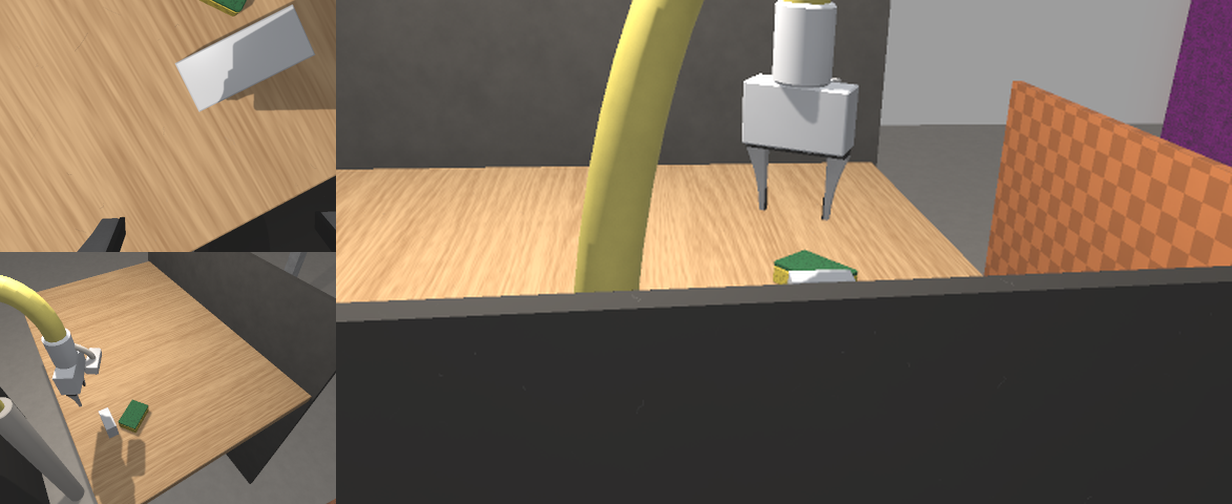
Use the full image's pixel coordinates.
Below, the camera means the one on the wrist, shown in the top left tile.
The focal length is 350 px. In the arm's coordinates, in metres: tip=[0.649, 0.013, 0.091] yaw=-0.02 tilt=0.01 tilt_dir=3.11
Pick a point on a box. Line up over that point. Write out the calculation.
Box: pixel (245, 58)
Spot straight below the gripper: (204, 130)
Offset right in the image ≈ 0.021 m
Offset up in the image ≈ 0.051 m
Image right, in the arm's axes = (cos(yaw), sin(yaw)) = (cos(-0.02), sin(-0.02)) = (1.000, -0.020)
Image up, in the arm's axes = (-sin(yaw), cos(yaw)) = (0.020, 1.000)
Move = offset right * image right + offset up * image up = 0.021 * (1.000, -0.020) + 0.051 * (0.020, 1.000) = (0.022, 0.051) m
Goal = tip + move = (0.649, 0.013) + (0.022, 0.051) = (0.671, 0.064) m
Distance to move = sqrt(0.022^2 + 0.051^2) = 0.056 m
Lined up before moving (within 0.02 m)? 0.056 >= 0.02, so no
